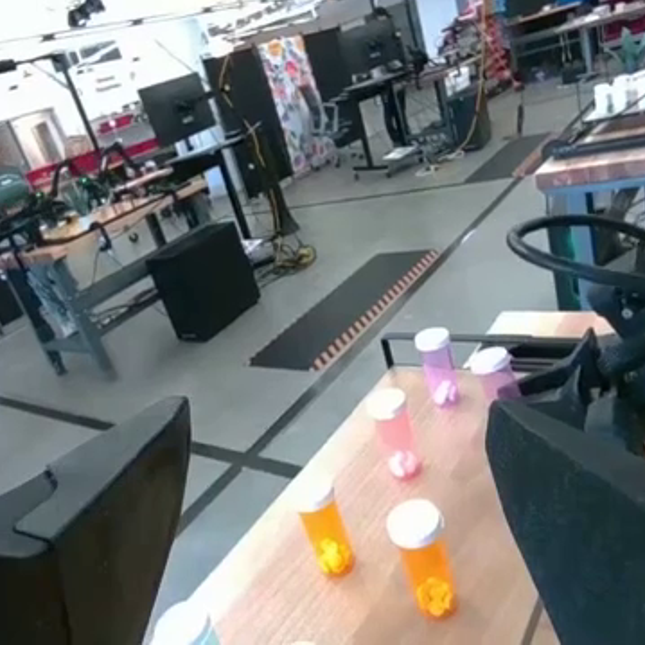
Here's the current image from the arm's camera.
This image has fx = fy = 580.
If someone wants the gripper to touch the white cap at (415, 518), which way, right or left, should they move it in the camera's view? Right
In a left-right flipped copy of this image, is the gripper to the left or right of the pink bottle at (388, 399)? Right
